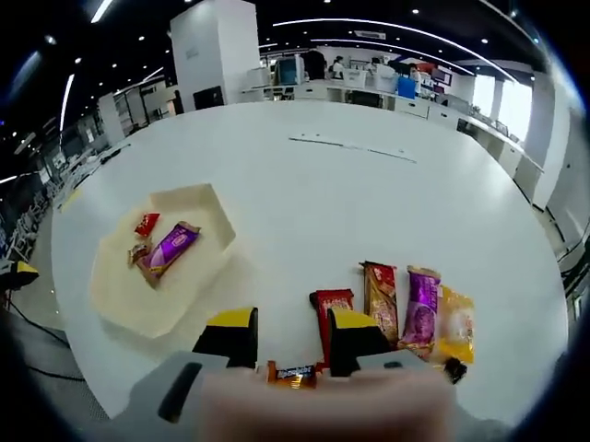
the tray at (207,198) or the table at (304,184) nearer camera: The tray.
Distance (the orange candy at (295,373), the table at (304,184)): 233 mm.
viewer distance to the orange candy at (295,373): 102 mm.
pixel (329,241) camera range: 197 mm.
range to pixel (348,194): 253 mm.
